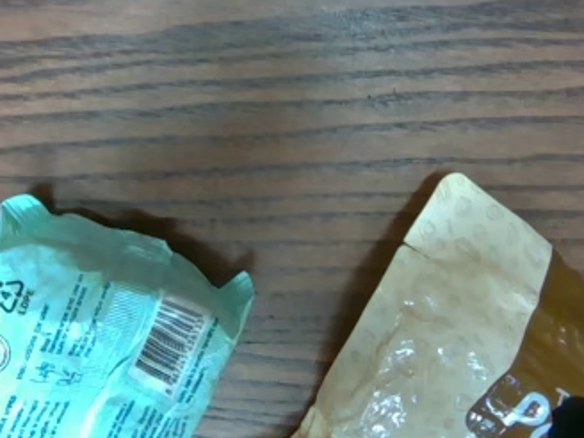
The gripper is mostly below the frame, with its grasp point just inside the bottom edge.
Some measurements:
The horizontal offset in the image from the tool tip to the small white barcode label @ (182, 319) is 3 cm left.
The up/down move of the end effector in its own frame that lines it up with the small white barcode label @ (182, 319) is 3 cm down.
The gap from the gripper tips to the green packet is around 9 cm.
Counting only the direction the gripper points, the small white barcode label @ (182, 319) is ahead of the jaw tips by 7 cm.
